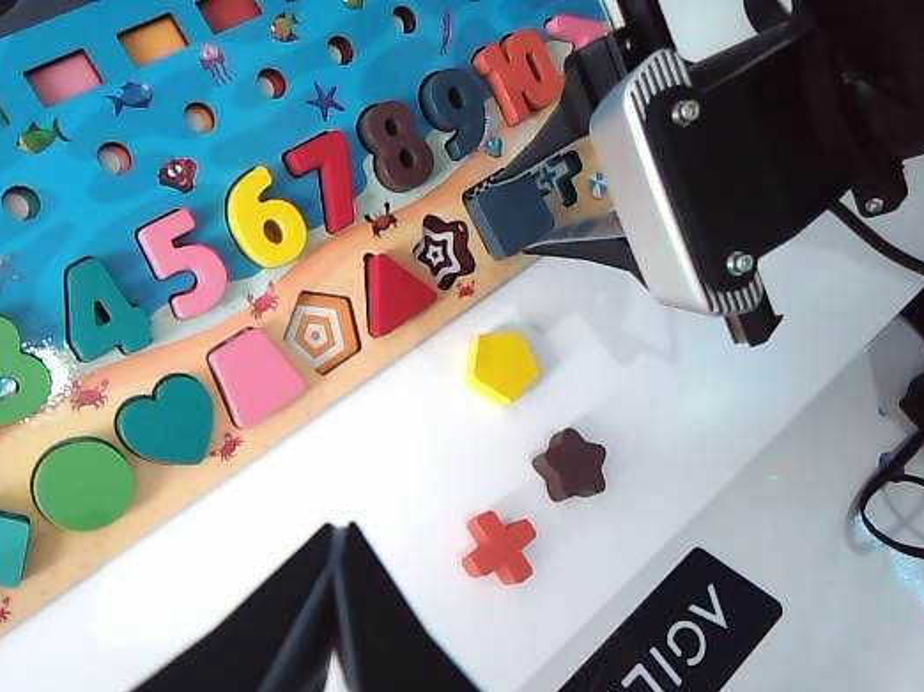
Input: Tell me how far into the scene the star cut-out seen at (569,468) sits, measured from the camera.
Output: 371 millimeters
Input: how far between the star cut-out seen at (569,468) and the red triangle seen at (399,296)
Output: 112 millimeters
Input: What's the actual width across the star cut-out seen at (569,468)?
Output: 33 millimeters
Input: distance camera the colourful puzzle board seen at (108,246)
Output: 306 millimeters
